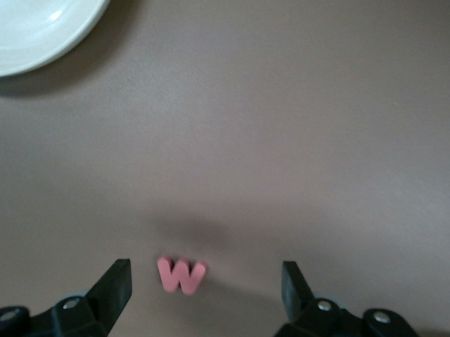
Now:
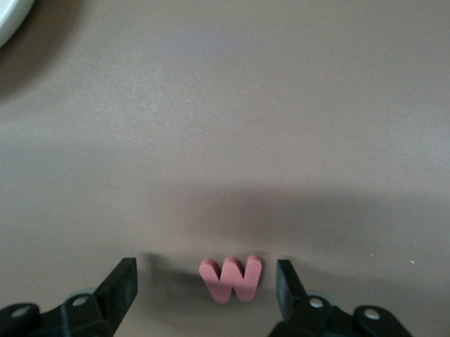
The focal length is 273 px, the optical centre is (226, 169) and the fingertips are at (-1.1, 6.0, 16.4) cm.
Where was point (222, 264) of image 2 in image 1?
[177, 263]
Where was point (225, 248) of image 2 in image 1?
[182, 251]
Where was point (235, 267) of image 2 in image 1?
[185, 267]
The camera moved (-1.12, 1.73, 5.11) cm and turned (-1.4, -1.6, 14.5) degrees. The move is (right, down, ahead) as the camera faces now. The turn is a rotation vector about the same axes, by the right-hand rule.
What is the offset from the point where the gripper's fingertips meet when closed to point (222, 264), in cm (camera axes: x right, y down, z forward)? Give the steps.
Same point in image 1: (177, 263)
Lens distortion: small
Corrected for the turn = (177, 263) rotated by (1.4, 1.6, -14.5) degrees = (209, 264)
Disparity in x = 209 - 222 = -13 px
Pixels from centre = 209 - 226 = -17 px
Depth = (focal length × move right - pixels from centre × move ahead) / disparity = (273 × (-1.12) - (-17) × 5.11) / (-13) = (-305.76 - (-86.87)) / (-13) = -218.89 / (-13) = 16.8 cm
Right of the camera = (x - centre x) × depth / focal length = (222 - 226) × 16.8 / 273 = -0.2 cm
Down from the camera = (y - centre y) × depth / focal length = (264 - 169) × 16.8 / 273 = 5.8 cm
From the fingertips = (right, down, depth) - fingertips = (-0.2, 5.8, 16.8) - (-1.1, 6.0, 16.4) = (0.9, -0.2, 0.4) cm
Is that point where the fingertips would close? yes
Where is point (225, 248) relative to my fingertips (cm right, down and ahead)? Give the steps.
Same point in image 1: (182, 251)
Lens distortion: small
Corrected for the turn = (182, 251) rotated by (1.4, 1.6, -14.5) degrees = (211, 251)
Disparity in x = 211 - 225 = -14 px
Pixels from centre = 211 - 226 = -15 px
Depth = (focal length × move right - pixels from centre × move ahead) / disparity = (273 × (-1.12) - (-15) × 5.11) / (-14) = (-305.76 - (-76.65)) / (-14) = -229.11 / (-14) = 16.4 cm
Right of the camera = (x - centre x) × depth / focal length = (225 - 226) × 16.4 / 273 = -0.1 cm
Down from the camera = (y - centre y) × depth / focal length = (248 - 169) × 16.4 / 273 = 4.7 cm
From the fingertips = (right, down, depth) - fingertips = (-0.1, 4.7, 16.4) - (-1.1, 6.0, 16.4) = (1.0, -1.3, 0.0) cm
Is that point where the fingertips would close? maybe
